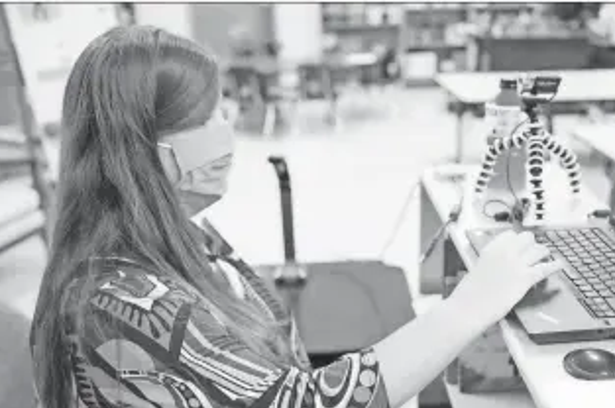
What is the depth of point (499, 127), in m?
1.414
